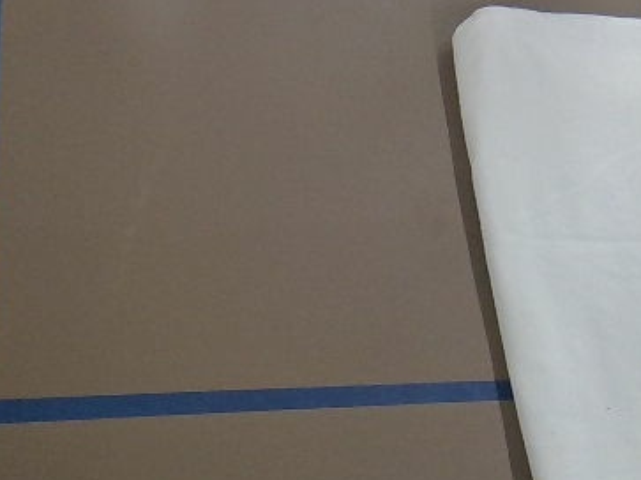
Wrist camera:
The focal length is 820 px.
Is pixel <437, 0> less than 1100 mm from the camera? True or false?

true

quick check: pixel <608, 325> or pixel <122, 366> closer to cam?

pixel <122, 366>

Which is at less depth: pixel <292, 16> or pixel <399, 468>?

pixel <399, 468>

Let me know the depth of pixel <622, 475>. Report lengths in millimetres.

407 mm

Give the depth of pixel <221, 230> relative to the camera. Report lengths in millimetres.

395 mm

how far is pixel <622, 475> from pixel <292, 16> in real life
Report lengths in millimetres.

292 mm

